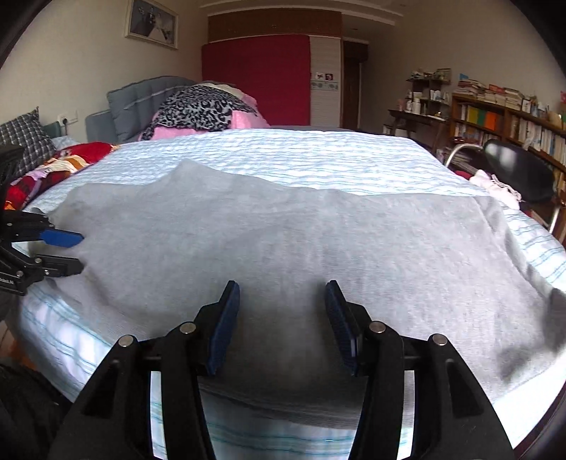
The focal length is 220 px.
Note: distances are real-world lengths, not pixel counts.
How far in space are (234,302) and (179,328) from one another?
0.04 metres

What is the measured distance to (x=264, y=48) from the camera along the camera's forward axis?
2550 mm

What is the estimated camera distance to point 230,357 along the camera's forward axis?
91mm

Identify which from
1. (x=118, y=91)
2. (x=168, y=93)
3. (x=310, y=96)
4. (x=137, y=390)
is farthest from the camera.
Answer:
(x=310, y=96)

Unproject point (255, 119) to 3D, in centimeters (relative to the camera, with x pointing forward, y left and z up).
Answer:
(132.6, 16.5, 75.1)

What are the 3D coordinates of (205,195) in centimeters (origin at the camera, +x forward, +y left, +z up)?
(25.7, 9.3, 4.4)

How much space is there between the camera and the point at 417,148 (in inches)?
22.50

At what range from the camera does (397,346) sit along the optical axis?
0.199 ft

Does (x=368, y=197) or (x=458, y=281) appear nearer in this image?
(x=458, y=281)

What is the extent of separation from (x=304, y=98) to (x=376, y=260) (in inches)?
140.73

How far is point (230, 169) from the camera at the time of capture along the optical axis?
0.42 metres

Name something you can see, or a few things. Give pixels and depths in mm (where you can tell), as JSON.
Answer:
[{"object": "leopard-print cloth", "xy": [197, 110], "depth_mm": 989}, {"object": "black chair", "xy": [517, 170]}, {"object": "bed", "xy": [318, 156], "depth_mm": 509}, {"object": "red wall panel", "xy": [254, 78], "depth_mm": 2832}]

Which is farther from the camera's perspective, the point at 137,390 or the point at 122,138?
the point at 122,138

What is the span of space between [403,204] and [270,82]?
354.9cm

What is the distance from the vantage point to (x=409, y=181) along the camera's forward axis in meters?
0.35

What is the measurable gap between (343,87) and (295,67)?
1.00 m

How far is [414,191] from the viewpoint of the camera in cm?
31.5

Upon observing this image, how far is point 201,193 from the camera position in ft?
0.87
